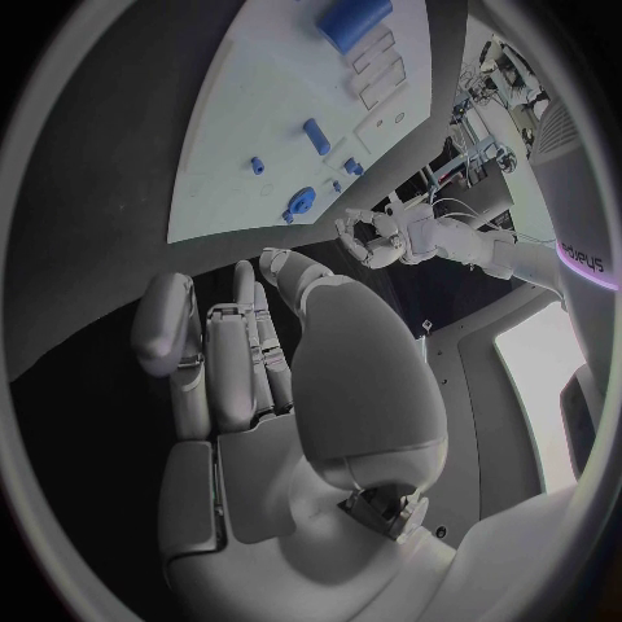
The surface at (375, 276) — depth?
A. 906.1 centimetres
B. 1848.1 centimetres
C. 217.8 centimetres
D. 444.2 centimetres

C.

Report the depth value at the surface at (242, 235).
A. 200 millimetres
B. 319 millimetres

B.

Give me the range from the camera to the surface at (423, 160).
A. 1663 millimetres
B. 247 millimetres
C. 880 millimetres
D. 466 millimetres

D.

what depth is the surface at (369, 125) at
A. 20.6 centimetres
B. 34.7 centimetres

A.

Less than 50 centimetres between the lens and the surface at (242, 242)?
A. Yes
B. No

A.

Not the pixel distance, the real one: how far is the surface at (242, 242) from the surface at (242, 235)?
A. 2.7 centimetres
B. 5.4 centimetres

A.

